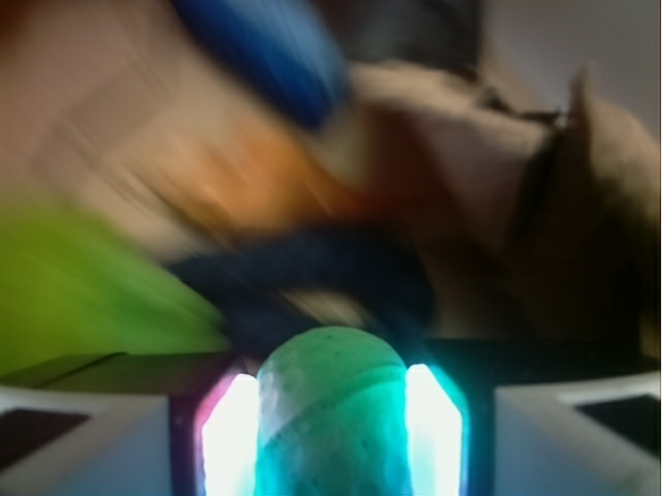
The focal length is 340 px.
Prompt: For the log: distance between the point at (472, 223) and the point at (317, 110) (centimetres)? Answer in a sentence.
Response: The distance of the point at (472, 223) from the point at (317, 110) is about 6.8 cm.

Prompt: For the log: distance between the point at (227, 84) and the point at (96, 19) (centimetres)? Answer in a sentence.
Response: The distance of the point at (227, 84) from the point at (96, 19) is about 5.7 cm.

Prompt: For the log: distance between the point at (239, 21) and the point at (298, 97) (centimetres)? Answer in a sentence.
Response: The distance of the point at (239, 21) from the point at (298, 97) is about 3.1 cm.

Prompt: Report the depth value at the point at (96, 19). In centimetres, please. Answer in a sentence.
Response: The range from the camera to the point at (96, 19) is 11.8 cm.

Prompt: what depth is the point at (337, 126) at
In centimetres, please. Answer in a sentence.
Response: Looking through the camera, the point at (337, 126) is about 12.3 cm away.

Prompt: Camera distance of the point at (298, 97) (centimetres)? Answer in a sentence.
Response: In this image, the depth of the point at (298, 97) is roughly 11.6 cm.

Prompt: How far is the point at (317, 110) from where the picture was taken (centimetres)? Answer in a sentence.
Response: The z-distance from the camera to the point at (317, 110) is 11.8 cm.

